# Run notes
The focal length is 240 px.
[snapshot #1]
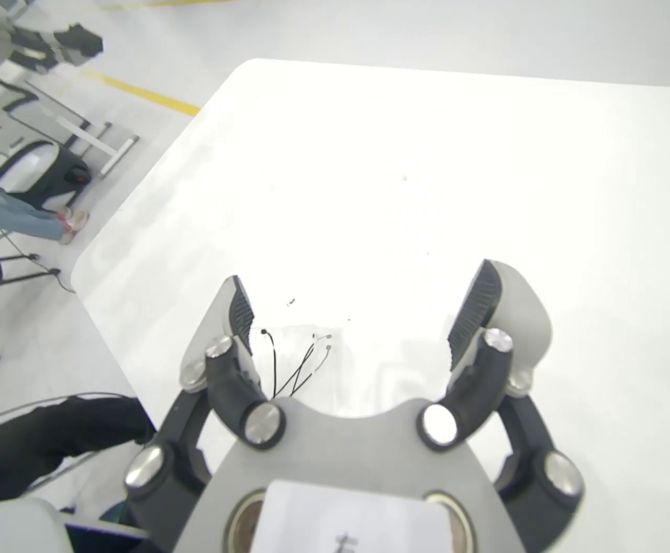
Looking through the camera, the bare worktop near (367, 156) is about 33 centimetres away.
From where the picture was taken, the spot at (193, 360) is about 8 centimetres away.
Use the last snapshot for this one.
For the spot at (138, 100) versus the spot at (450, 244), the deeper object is the spot at (138, 100).
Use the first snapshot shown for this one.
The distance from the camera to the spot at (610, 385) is 18 centimetres.
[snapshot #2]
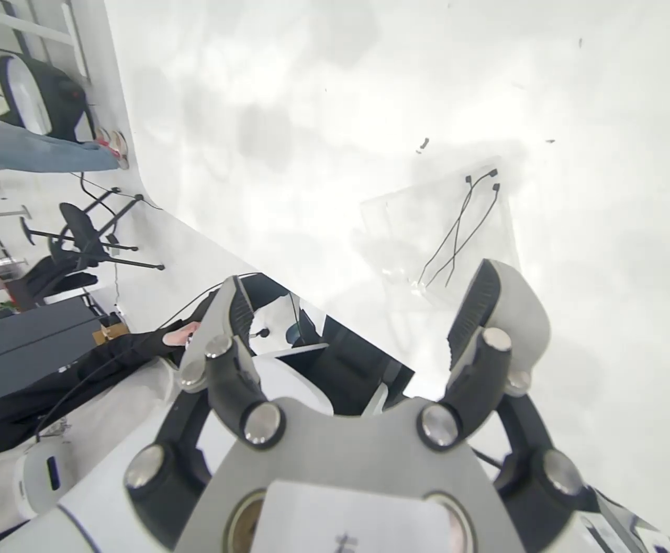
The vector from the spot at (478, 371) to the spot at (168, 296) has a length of 306 centimetres.
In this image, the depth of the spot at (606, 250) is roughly 15 centimetres.
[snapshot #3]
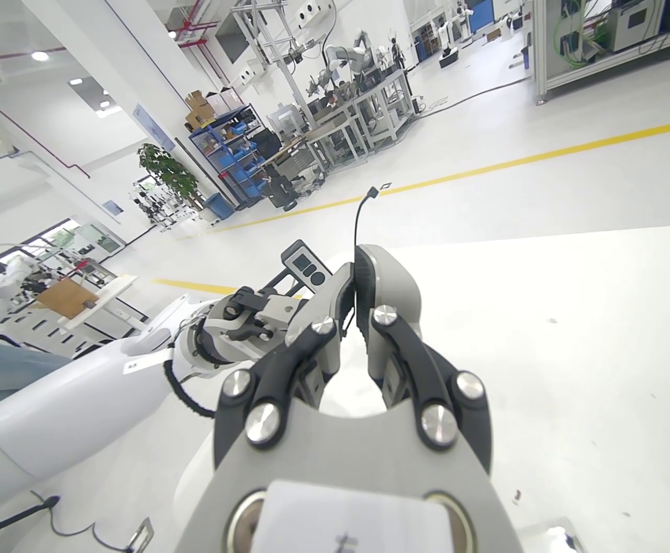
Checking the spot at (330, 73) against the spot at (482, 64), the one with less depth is the spot at (330, 73).
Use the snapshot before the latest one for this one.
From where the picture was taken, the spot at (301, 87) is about 21 centimetres away.
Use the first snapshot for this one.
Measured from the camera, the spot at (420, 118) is 33 centimetres away.
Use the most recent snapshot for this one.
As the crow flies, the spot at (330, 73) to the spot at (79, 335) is 430 centimetres.
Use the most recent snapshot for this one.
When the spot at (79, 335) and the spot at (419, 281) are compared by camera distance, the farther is the spot at (79, 335).
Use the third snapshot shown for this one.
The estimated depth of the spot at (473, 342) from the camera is 35 centimetres.
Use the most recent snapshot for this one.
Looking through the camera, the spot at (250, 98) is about 518 centimetres away.
